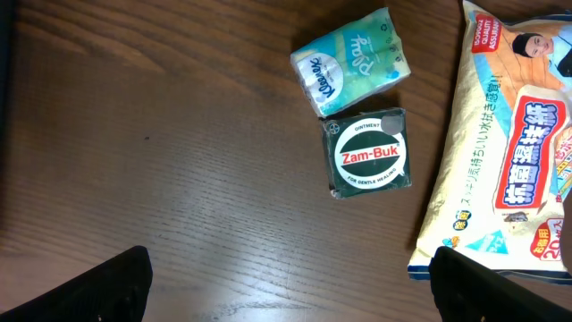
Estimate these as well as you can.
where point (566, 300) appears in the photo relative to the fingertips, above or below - Below
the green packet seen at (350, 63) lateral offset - Right: 4 centimetres
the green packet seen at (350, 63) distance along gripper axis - 14 centimetres
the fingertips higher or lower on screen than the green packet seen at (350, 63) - Lower
